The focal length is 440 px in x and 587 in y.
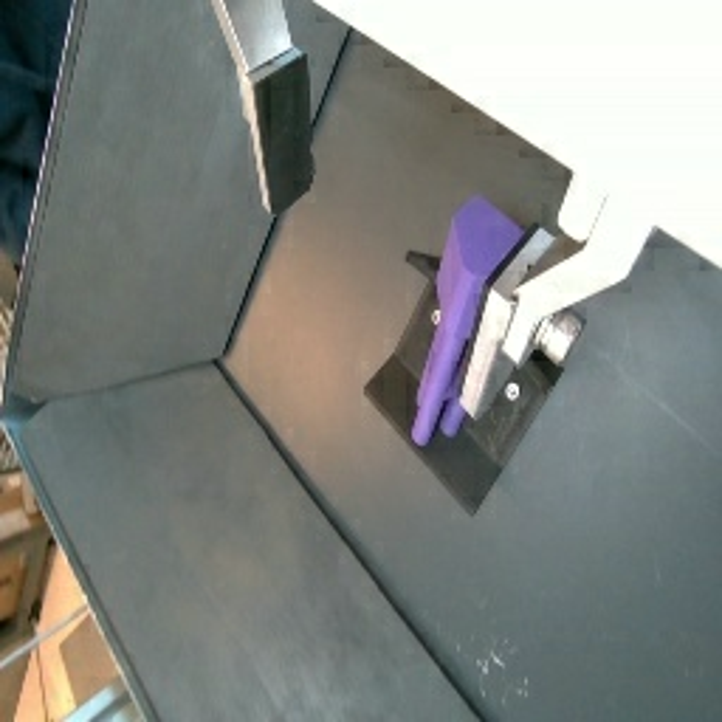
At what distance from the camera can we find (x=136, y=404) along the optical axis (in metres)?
0.502

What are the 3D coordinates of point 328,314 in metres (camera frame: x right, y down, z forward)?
(-0.024, -0.035, 0.441)

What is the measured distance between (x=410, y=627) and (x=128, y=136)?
0.440 m

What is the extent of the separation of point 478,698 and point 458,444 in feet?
0.583

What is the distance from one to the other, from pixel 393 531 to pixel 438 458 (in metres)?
0.094

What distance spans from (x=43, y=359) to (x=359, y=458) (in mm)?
361

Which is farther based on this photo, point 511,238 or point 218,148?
point 218,148

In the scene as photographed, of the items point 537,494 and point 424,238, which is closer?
point 537,494

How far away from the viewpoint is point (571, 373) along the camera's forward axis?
13.18 inches

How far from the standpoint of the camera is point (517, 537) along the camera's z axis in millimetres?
364

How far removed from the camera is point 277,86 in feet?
0.445

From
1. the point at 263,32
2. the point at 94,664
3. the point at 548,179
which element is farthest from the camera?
the point at 94,664

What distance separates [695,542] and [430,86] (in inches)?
12.95

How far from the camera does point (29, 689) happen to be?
2.249 m

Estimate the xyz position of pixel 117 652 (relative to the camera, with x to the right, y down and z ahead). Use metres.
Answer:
(-0.220, 0.205, 0.407)

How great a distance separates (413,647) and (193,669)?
0.202 metres

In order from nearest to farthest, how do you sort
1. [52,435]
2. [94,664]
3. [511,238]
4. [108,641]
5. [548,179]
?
[511,238]
[548,179]
[108,641]
[52,435]
[94,664]

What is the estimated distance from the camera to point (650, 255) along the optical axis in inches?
11.98

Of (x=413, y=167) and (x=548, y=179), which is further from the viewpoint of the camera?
(x=413, y=167)

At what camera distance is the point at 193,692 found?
39.2cm

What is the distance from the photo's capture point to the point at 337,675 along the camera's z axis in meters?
0.396

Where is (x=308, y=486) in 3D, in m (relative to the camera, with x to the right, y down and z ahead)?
(-0.047, 0.101, 0.470)

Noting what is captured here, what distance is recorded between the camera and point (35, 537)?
58.04 inches
